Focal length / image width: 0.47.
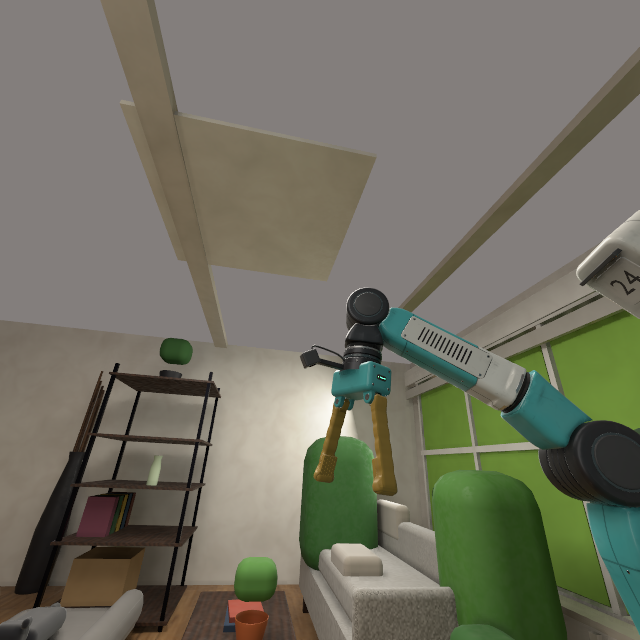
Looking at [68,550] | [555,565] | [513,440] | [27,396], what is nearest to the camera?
[555,565]

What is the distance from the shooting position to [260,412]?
4599mm

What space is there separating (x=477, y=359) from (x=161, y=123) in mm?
1935

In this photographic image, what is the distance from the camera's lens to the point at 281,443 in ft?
14.697

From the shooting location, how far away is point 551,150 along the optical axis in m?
1.717

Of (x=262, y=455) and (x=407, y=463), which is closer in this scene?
(x=262, y=455)

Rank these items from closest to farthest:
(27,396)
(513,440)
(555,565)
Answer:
(555,565) < (513,440) < (27,396)

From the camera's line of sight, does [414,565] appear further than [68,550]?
No

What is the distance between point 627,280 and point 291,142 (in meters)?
1.670

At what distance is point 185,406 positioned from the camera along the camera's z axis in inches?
174.80

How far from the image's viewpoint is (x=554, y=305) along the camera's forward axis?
260.0 centimetres

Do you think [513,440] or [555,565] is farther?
[513,440]

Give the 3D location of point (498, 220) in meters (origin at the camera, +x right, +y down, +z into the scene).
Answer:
(1.251, -0.698, 2.190)

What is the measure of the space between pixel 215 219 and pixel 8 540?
4407 millimetres

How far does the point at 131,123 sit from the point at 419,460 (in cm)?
503.3

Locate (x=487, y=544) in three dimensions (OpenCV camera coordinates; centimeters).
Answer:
(94.6, 126.8, 176.5)

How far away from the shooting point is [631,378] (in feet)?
6.667

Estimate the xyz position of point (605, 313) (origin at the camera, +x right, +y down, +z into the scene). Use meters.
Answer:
(1.962, -0.045, 2.146)

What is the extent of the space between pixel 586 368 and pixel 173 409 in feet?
15.193

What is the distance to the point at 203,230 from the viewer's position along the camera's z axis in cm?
241.4

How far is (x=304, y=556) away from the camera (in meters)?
3.009

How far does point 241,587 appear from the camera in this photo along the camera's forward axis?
1.692 m

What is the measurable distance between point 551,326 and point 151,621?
4152 millimetres
